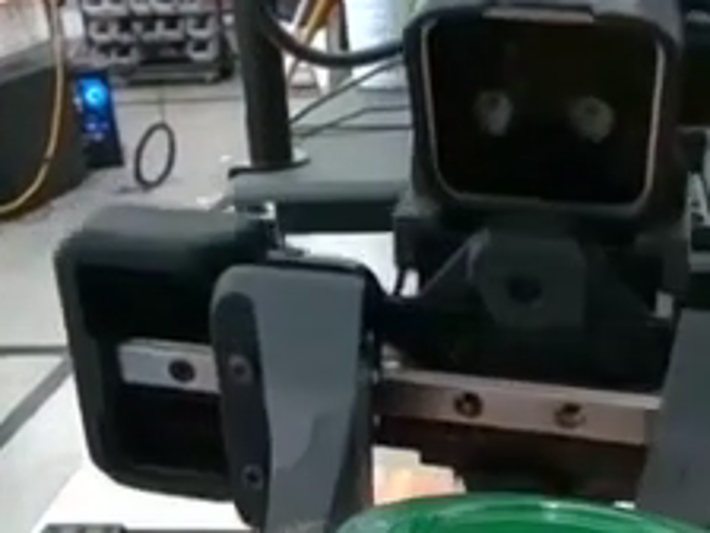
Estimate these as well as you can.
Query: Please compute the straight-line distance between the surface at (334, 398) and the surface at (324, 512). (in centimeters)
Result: 2.3
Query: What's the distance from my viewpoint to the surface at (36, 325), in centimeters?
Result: 358.3
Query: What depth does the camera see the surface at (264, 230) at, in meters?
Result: 0.212
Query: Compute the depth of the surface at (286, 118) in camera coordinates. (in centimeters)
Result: 114.3
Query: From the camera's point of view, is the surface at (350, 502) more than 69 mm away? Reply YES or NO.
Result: YES
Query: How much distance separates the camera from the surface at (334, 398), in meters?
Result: 0.176
